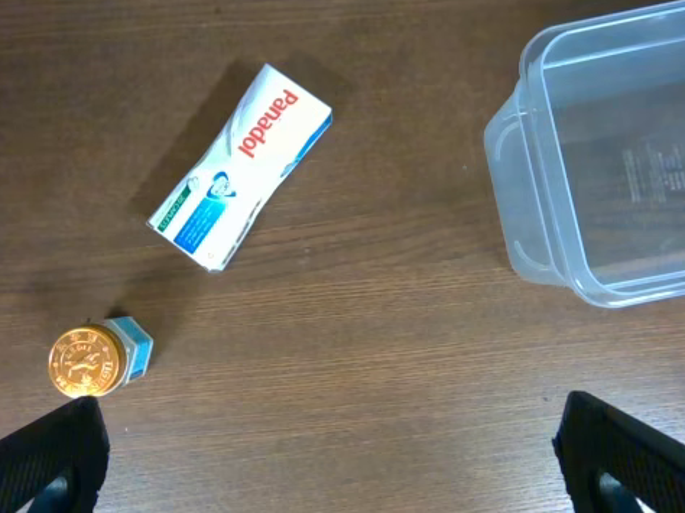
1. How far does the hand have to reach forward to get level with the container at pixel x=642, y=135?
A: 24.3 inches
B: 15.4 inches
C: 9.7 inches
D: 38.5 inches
C: 9.7 inches
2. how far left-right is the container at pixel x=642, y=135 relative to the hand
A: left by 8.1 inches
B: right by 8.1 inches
B: right by 8.1 inches
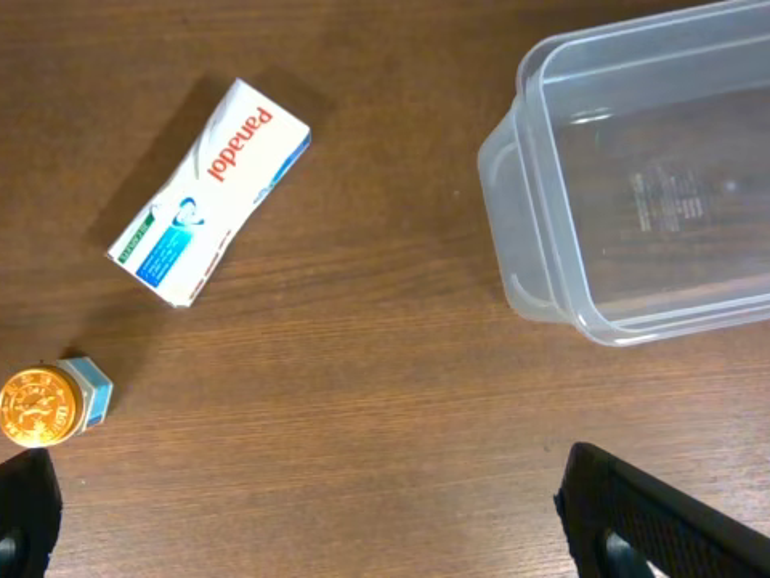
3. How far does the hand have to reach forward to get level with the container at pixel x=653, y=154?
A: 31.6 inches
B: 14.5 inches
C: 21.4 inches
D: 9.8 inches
D: 9.8 inches
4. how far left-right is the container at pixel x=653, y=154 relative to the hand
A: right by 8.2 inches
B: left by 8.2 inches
A: right by 8.2 inches
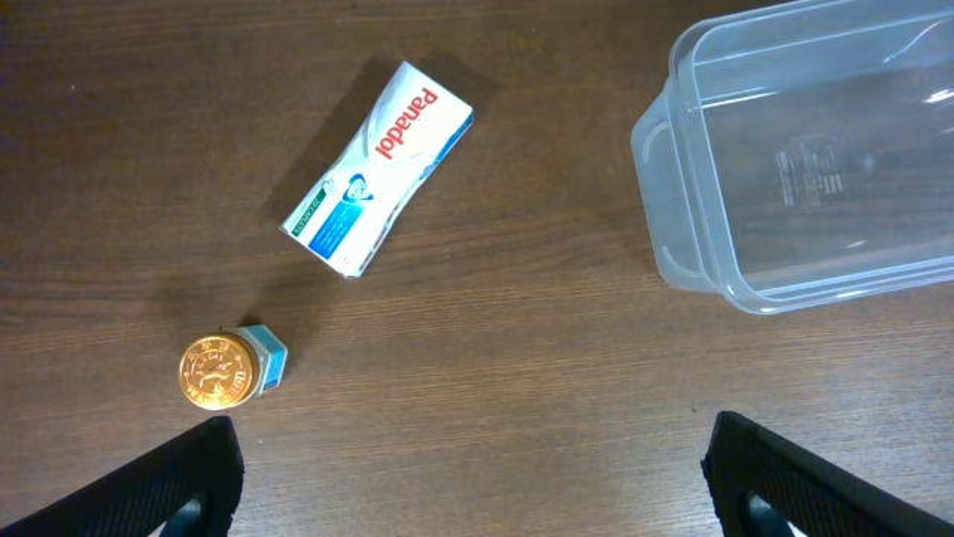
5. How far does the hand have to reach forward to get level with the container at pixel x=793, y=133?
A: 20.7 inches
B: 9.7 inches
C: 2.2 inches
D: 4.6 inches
B: 9.7 inches
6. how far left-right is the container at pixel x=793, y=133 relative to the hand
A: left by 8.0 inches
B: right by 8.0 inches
B: right by 8.0 inches
